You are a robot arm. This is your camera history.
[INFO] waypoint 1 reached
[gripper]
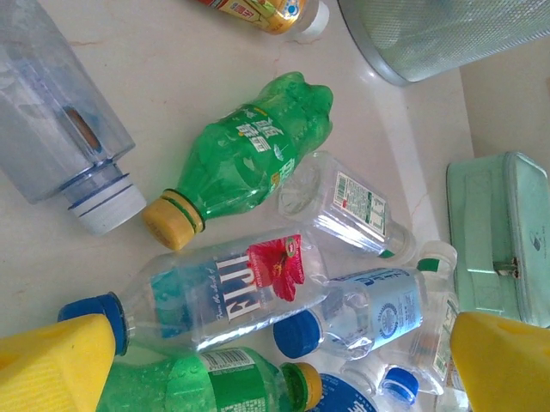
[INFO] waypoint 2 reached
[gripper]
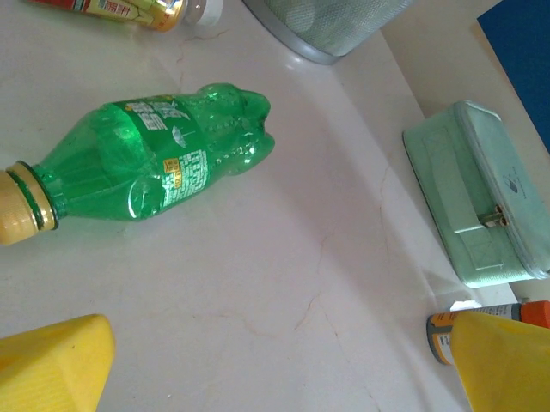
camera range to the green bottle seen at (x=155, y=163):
16cm.
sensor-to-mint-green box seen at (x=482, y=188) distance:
41cm.
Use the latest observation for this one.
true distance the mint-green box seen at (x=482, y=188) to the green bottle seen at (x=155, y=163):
40cm.
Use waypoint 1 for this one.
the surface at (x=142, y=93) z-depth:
22cm.
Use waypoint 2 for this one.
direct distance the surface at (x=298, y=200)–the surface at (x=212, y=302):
12cm.
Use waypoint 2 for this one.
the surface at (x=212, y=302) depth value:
21cm.
